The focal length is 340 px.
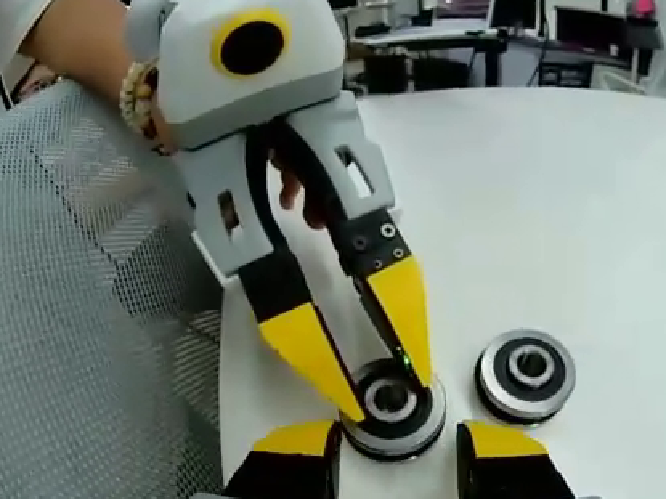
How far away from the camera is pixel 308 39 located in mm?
105

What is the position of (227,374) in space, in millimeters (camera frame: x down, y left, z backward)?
(64, 57, -163)

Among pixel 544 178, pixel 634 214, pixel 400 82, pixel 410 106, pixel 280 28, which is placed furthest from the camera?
pixel 400 82

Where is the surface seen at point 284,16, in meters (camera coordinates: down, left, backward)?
(-0.080, 0.021, -0.097)

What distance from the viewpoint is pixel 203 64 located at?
0.098m

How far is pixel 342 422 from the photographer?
0.120 meters

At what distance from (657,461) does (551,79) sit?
2.198 m

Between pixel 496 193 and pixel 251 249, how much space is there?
211 millimetres

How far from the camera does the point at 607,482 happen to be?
7.7 centimetres

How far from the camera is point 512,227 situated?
0.700ft

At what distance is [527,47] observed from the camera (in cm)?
152.0

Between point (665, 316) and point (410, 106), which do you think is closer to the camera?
point (665, 316)

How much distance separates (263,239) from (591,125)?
493mm

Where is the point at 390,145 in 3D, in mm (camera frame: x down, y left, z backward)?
(-115, -60, -356)

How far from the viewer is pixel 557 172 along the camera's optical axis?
26.5cm

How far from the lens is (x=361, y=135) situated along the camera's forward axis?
13.5 cm

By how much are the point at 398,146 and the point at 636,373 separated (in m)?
0.308

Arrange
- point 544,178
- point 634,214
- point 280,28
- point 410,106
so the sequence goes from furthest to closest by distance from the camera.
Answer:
point 410,106 → point 544,178 → point 634,214 → point 280,28

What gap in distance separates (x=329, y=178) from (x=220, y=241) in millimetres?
49

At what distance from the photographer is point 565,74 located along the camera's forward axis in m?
1.511

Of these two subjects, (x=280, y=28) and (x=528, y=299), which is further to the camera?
(x=528, y=299)

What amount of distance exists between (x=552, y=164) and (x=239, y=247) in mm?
307

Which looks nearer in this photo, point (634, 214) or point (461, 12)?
point (634, 214)
